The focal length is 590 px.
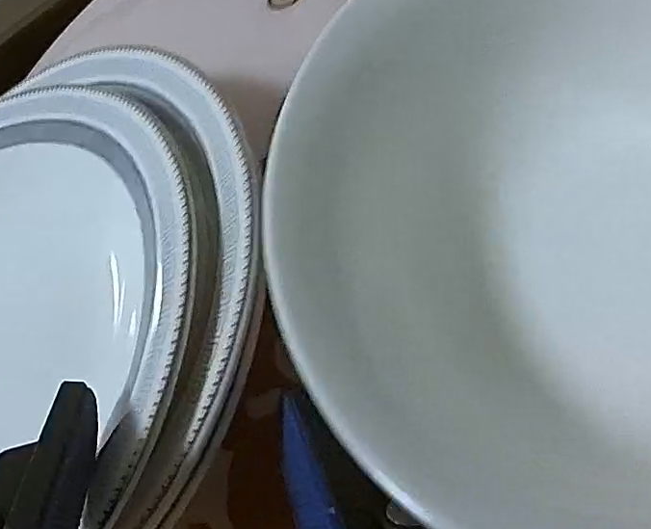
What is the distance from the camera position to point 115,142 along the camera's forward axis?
0.147m

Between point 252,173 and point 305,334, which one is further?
point 252,173

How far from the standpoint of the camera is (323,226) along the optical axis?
0.094 m

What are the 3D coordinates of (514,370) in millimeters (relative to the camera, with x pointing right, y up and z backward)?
(35, -19, -104)

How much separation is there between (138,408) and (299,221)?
50 mm

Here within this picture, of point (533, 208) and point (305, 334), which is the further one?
point (533, 208)

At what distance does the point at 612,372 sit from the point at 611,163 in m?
0.043

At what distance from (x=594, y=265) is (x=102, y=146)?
0.128m

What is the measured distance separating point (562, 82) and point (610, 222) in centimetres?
3.0

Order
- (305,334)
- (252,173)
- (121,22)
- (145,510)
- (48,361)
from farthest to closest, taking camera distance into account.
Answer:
(121,22) → (48,361) → (252,173) → (145,510) → (305,334)

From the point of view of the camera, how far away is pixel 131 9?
27.3 cm

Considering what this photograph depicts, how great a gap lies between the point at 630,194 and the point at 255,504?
0.109 m

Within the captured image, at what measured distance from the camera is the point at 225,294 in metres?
0.119

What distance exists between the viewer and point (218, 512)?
136mm

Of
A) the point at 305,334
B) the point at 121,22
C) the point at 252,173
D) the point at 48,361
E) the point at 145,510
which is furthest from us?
the point at 121,22

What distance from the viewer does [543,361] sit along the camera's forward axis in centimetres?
10.7

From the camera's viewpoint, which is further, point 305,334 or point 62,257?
point 62,257

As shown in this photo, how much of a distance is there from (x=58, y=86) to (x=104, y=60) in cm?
1.7

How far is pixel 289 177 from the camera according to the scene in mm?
94

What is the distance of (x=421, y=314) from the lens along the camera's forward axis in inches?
3.89

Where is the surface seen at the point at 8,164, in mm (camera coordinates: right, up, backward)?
(-103, 33, -173)

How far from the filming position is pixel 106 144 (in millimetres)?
151

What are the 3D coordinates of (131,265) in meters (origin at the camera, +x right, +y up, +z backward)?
(-0.050, 0.000, -0.147)
